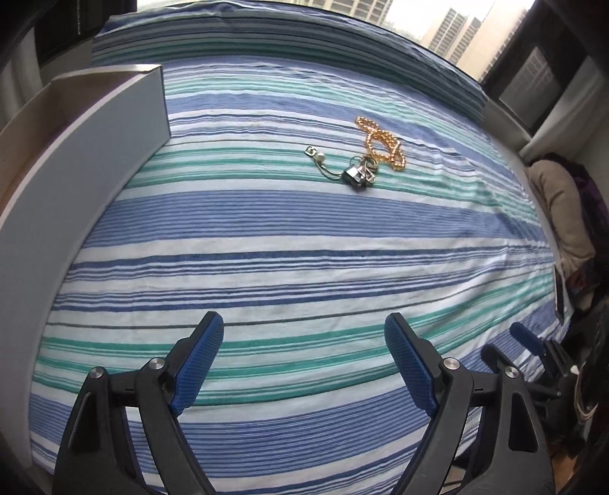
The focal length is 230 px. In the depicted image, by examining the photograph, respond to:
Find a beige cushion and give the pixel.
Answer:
(560, 213)

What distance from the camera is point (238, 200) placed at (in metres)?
0.216

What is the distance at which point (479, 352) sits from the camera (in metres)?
0.205

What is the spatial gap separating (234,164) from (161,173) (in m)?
0.081

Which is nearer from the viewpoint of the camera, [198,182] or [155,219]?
[155,219]

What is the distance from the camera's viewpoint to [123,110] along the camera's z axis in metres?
0.136

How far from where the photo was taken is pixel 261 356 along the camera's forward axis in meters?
0.164

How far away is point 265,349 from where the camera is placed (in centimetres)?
16.7

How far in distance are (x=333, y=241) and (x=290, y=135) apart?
15.4 cm

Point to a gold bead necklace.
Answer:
(381, 143)

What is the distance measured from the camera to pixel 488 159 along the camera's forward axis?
0.448m

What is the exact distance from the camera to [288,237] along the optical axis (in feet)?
0.692

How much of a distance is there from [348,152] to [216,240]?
0.203 metres

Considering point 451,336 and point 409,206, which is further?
point 409,206

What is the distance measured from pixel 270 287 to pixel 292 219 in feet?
0.230

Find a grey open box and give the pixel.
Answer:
(88, 178)

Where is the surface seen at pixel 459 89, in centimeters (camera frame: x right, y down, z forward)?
(49.6, -51.6, 48.0)

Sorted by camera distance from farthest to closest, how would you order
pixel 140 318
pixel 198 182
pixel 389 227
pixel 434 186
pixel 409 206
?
pixel 434 186, pixel 409 206, pixel 389 227, pixel 198 182, pixel 140 318

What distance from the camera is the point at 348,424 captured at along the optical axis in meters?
0.152

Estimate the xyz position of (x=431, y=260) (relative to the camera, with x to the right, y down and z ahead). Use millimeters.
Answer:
(148, 9, 241)
